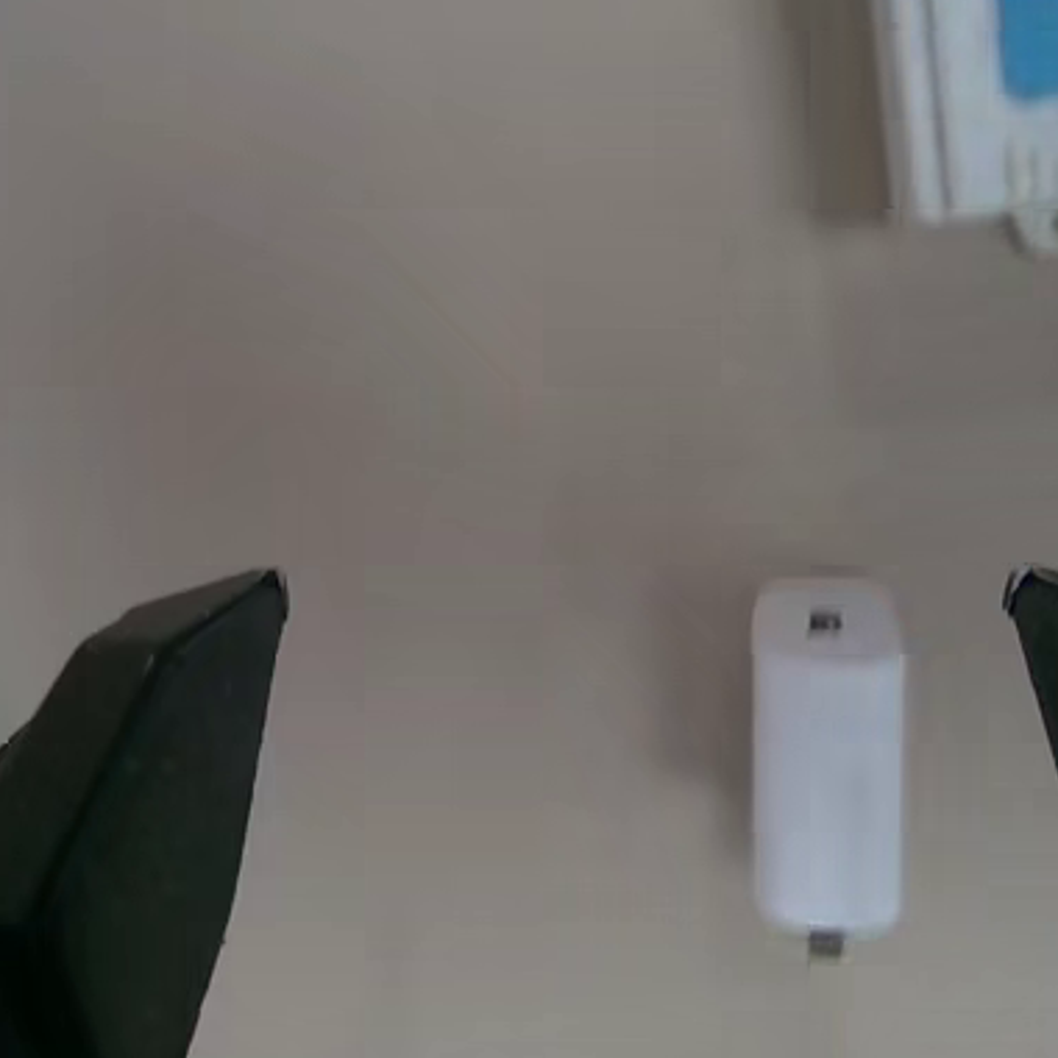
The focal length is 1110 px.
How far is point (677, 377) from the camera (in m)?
0.183
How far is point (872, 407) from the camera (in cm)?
17.7
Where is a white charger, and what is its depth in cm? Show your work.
Position in the image: (831, 661)
Edge pixels: (757, 767), (904, 766)
Size in the image = sqrt((904 - 757)**2 + (767 - 766)**2) = 147 px
Actual size ~ 2.2 cm
Depth = focal length * actual size / size in the image = 1110 * 2.2 / 147 = 16.6 cm
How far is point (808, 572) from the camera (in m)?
0.188
